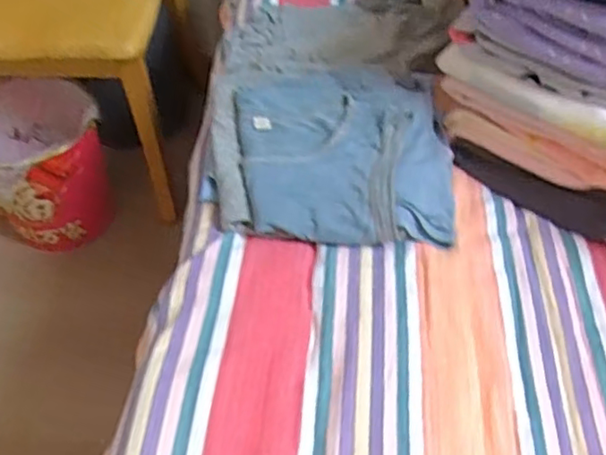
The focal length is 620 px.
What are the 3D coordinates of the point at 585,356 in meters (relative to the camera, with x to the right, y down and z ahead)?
(0.266, 0.121, 0.567)

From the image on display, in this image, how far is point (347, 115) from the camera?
71.9 cm

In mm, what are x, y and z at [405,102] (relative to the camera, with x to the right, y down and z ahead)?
(120, -146, 715)

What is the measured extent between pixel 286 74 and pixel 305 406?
0.413m

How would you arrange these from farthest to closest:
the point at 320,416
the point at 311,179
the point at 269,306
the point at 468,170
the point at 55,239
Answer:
the point at 55,239, the point at 468,170, the point at 311,179, the point at 269,306, the point at 320,416

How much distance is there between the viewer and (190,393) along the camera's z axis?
0.533m

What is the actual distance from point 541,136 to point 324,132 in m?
0.239

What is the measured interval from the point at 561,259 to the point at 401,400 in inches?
9.56

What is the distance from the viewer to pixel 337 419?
0.525m

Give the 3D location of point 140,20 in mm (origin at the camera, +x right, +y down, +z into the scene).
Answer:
(-252, -323, 978)

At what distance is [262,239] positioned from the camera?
0.640m

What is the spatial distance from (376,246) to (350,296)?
68 mm

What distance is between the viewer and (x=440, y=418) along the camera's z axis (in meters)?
0.524

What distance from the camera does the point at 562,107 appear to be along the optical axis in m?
0.624

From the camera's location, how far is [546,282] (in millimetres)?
619

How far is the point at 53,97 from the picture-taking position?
1219 millimetres

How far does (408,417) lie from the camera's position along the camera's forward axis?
52.5 centimetres

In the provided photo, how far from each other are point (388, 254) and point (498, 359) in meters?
0.150

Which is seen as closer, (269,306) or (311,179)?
(269,306)

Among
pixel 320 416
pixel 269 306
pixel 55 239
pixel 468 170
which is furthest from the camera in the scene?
pixel 55 239

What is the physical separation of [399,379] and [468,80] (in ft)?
1.140

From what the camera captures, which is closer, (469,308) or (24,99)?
(469,308)

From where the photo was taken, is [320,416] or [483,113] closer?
[320,416]
